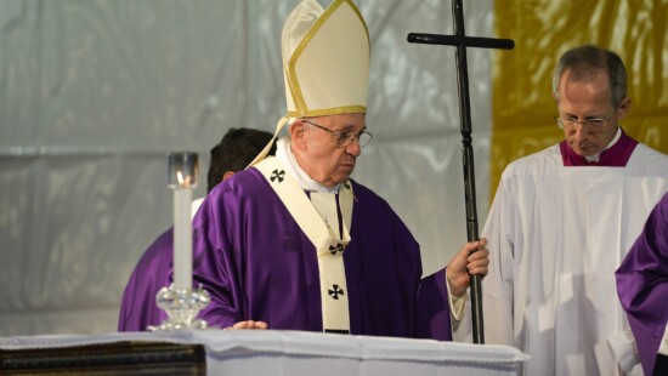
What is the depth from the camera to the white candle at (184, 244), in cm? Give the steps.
Opposite edges: (182, 187), (182, 289)
True span parallel to the image plane ≈ 21.5 cm
Apparent span = 289 - 187 = 102 px
Focal length ≈ 2580 px
Depth = focal length * true span / apparent span = 2580 * 21.5 / 102 = 543.8 cm
